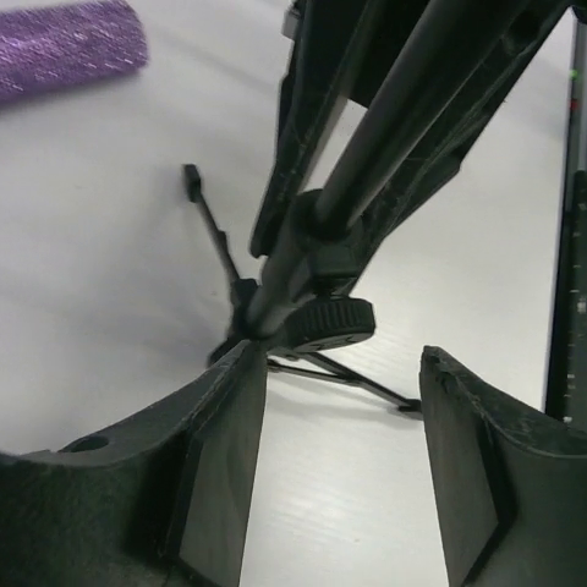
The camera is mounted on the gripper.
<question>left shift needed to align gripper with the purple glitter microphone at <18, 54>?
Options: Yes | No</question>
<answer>Yes</answer>
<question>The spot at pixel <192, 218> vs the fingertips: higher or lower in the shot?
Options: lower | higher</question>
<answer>higher</answer>
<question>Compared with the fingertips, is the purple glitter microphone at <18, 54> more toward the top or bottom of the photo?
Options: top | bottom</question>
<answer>top</answer>
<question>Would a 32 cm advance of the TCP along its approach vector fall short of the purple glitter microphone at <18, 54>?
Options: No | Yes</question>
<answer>No</answer>
